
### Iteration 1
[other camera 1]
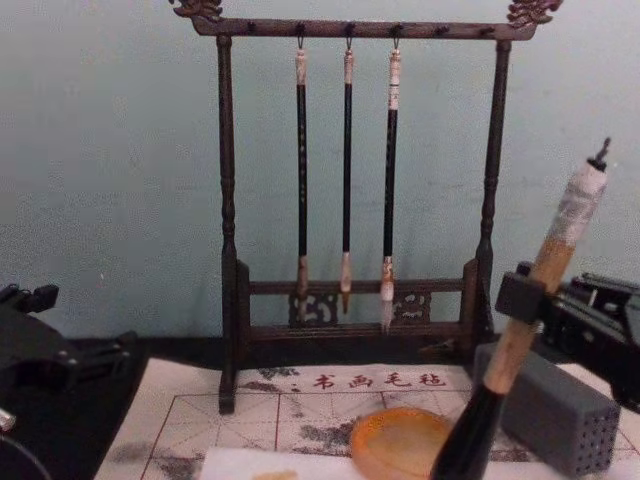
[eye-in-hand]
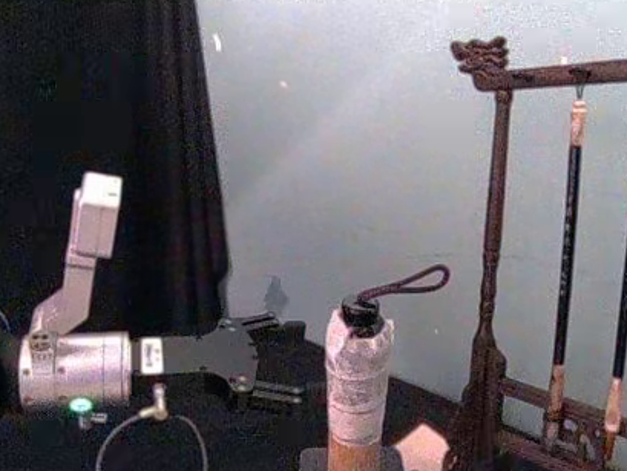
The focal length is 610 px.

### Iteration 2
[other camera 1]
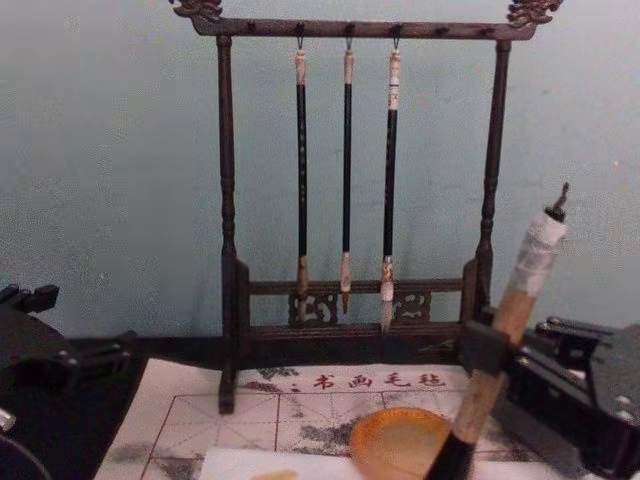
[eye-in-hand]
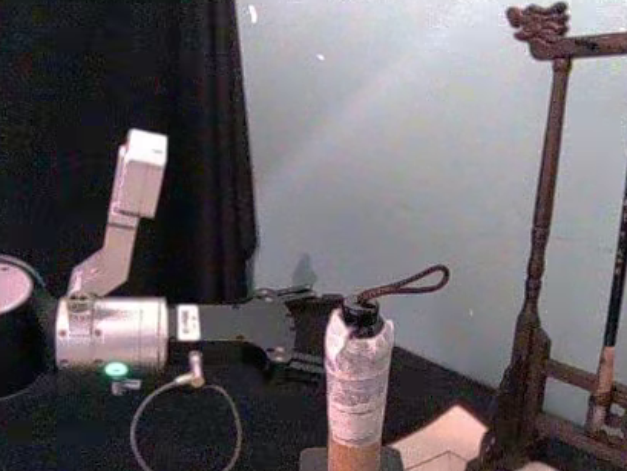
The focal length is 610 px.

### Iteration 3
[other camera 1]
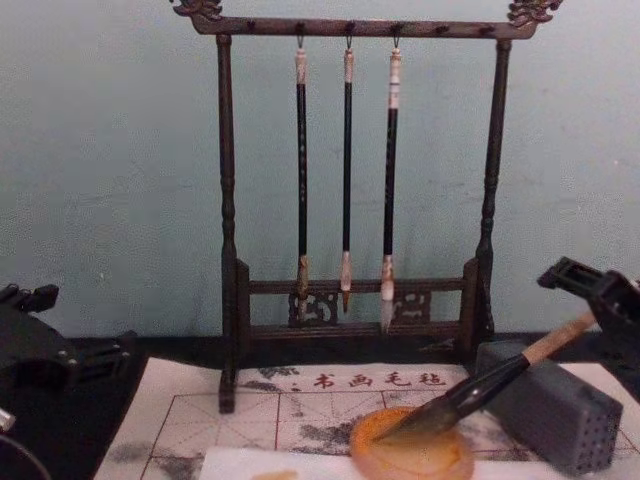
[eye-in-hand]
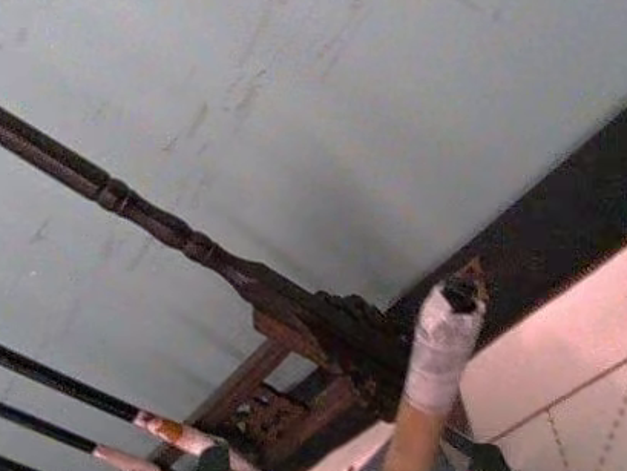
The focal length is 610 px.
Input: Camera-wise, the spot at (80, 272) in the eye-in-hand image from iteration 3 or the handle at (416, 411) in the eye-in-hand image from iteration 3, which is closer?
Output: the handle at (416, 411) in the eye-in-hand image from iteration 3
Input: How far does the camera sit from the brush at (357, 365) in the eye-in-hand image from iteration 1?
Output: roughly 4.6in
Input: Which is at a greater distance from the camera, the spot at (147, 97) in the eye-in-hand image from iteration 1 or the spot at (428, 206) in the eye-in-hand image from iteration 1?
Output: the spot at (147, 97) in the eye-in-hand image from iteration 1
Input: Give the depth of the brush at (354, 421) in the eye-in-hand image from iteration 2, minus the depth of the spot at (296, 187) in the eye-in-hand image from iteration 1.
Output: -30.1in
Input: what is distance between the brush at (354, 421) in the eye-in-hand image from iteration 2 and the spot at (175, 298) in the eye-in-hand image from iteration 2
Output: roughly 38.8in
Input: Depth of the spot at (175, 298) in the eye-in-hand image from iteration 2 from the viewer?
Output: roughly 42.3in
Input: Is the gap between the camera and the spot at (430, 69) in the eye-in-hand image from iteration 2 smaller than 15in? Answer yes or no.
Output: no
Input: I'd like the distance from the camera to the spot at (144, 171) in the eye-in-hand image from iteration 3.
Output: roughly 14.6in
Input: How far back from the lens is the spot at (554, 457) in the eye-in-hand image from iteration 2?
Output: roughly 20.2in
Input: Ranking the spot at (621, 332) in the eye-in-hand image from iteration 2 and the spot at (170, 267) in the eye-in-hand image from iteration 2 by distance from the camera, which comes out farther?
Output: the spot at (170, 267) in the eye-in-hand image from iteration 2
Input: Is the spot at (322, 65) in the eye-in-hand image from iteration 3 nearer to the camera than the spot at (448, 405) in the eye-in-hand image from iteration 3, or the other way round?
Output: the spot at (448, 405) in the eye-in-hand image from iteration 3
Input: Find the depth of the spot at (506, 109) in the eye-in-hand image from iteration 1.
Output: roughly 17.9in
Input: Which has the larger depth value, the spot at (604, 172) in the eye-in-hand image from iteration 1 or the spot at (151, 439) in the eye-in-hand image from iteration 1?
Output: the spot at (151, 439) in the eye-in-hand image from iteration 1
